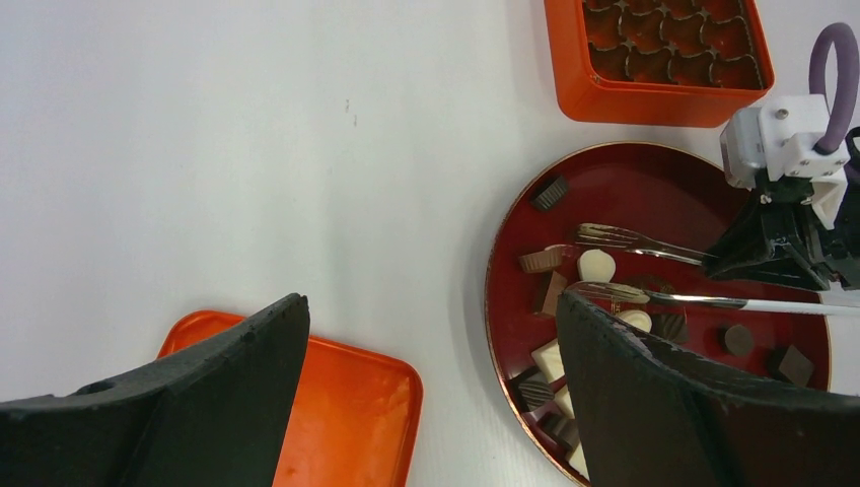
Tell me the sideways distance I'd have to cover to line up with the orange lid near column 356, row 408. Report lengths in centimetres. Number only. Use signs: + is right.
-5.6
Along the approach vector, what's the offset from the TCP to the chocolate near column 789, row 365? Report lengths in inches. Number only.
2.7
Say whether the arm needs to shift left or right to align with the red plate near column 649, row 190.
right
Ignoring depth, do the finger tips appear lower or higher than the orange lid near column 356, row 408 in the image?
higher
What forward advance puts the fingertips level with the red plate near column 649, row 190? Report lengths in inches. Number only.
8.5
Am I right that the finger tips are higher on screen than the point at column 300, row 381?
yes
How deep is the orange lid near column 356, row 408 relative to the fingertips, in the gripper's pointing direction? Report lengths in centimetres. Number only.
3.0
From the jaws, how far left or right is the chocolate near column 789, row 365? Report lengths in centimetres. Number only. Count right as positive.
29.6
